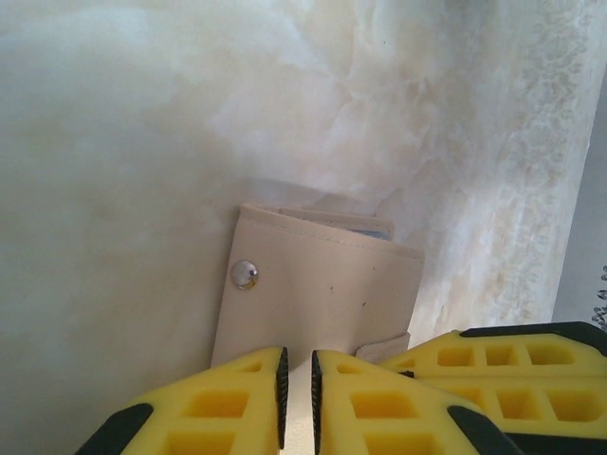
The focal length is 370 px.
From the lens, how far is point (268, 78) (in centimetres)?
9.3

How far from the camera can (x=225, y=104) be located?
0.281ft

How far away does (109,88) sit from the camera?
0.068 meters

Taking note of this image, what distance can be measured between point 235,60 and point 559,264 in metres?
0.491

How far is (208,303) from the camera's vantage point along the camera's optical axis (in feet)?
0.304

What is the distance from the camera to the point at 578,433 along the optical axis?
0.250ft

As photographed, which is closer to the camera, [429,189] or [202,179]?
[202,179]

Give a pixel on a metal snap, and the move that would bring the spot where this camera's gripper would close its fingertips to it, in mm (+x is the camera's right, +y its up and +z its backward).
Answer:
(245, 276), offset (-13, 23, 5)

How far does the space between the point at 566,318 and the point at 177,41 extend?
0.612 metres

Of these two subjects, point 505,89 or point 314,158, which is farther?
point 505,89

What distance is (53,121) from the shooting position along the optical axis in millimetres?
63

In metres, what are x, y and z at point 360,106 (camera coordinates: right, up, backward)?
(0.021, 0.040, -0.121)

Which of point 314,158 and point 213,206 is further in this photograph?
point 314,158

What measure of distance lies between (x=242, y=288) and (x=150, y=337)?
0.076 ft

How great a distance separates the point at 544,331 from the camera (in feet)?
0.357

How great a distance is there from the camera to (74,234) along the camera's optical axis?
2.69 inches

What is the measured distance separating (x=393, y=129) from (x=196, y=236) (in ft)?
0.282

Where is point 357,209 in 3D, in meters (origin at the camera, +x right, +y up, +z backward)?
(0.021, 0.008, -0.130)
